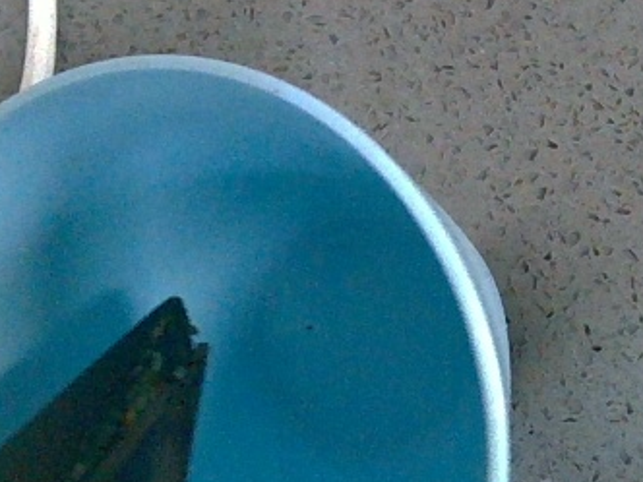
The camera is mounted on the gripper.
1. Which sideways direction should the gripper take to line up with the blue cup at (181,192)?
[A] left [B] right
[A] left
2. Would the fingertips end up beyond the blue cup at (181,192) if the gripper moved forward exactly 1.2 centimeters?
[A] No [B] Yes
[A] No
